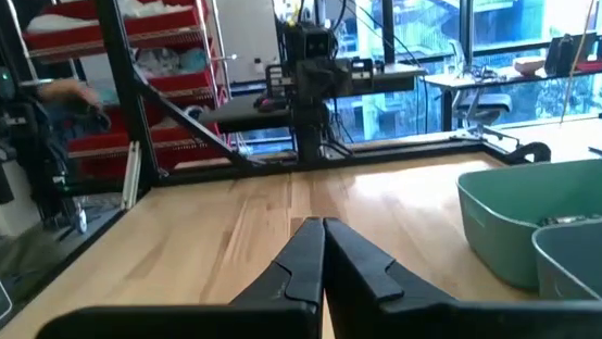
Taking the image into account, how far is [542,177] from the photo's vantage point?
0.440 metres

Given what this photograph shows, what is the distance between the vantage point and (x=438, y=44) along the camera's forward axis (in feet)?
11.659

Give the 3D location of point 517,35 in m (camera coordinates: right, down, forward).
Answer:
(2.091, -1.296, 3.433)

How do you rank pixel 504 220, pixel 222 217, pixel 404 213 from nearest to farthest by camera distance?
pixel 504 220, pixel 404 213, pixel 222 217

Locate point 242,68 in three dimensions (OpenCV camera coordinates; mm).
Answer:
(-470, -811, 2838)

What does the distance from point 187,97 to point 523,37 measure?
125.75 inches

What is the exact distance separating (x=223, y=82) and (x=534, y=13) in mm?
2985

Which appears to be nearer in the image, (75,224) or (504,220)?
(504,220)

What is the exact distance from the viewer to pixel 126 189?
0.690 m

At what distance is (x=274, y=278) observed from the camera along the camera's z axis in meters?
0.067

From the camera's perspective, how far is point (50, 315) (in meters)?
0.387

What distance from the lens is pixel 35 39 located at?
2.158 m

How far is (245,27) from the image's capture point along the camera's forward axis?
8.993 feet

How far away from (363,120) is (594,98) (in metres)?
2.073

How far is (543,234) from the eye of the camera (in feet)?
0.956

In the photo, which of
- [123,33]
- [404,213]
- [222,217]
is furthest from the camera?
[123,33]

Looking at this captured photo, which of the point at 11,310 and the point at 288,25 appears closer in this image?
the point at 11,310

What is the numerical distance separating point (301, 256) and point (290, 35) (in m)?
0.601

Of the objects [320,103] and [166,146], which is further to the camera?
[166,146]

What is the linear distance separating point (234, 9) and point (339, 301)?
9.664 feet

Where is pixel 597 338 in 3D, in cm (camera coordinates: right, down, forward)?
(3.0, 1.7, 3.6)

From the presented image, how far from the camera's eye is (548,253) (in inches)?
11.59

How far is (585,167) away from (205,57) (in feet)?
7.259
